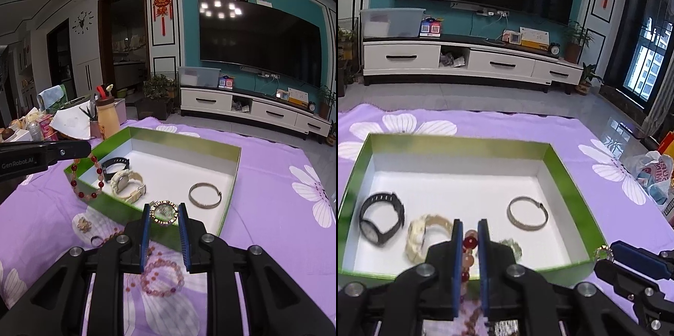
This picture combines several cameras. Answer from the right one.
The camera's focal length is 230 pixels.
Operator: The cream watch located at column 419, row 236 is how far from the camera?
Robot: Approximately 21.6 centimetres
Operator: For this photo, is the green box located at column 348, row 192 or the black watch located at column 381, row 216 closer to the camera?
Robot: The green box
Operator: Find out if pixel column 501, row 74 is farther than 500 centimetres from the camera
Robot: No
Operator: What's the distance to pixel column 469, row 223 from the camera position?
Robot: Approximately 29.3 centimetres
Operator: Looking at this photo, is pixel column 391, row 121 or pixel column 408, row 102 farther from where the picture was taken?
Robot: Pixel column 408, row 102
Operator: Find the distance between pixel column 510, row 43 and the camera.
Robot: Approximately 190.3 centimetres
